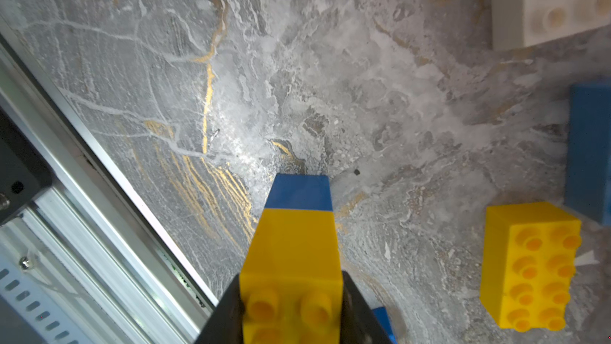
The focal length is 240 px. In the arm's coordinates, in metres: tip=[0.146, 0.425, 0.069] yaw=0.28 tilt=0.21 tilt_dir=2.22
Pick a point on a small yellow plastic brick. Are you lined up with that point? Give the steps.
Small yellow plastic brick: pixel (532, 243)
Where the gripper would land: (295, 287)
Error right in the image ≈ 0.121 m
Error up in the image ≈ -0.004 m
Image right, in the arm's axes = (cos(yaw), sin(yaw)) = (cos(0.28), sin(0.28)) = (0.961, 0.276)
Image up, in the arm's axes = (-sin(yaw), cos(yaw)) = (-0.276, 0.961)
Move = error right × image right + error up × image up = 0.121 × (0.961, 0.276) + (-0.004) × (-0.276, 0.961) = (0.117, 0.030) m
Target = tip + move = (0.146, 0.425) + (0.117, 0.030) = (0.263, 0.455) m
Length of the move = √(0.117² + 0.030²) = 0.121 m
Lined up (within 0.02 m)? 0.121 ≥ 0.02, so no
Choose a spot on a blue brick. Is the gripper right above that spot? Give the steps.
Blue brick: pixel (298, 191)
Where the gripper would land: (295, 287)
Error right in the image ≈ -0.001 m
Error up in the image ≈ 0.020 m
Image right, in the arm's axes = (cos(yaw), sin(yaw)) = (cos(0.28), sin(0.28)) = (0.961, 0.276)
Image up, in the arm's axes = (-sin(yaw), cos(yaw)) = (-0.276, 0.961)
Move = error right × image right + error up × image up = -0.001 × (0.961, 0.276) + 0.020 × (-0.276, 0.961) = (-0.006, 0.019) m
Target = tip + move = (0.146, 0.425) + (-0.006, 0.019) = (0.140, 0.444) m
Length of the move = √((-0.006)² + 0.019²) = 0.01992 m
Lined up (within 0.02 m)? 0.01992 < 0.02, so yes
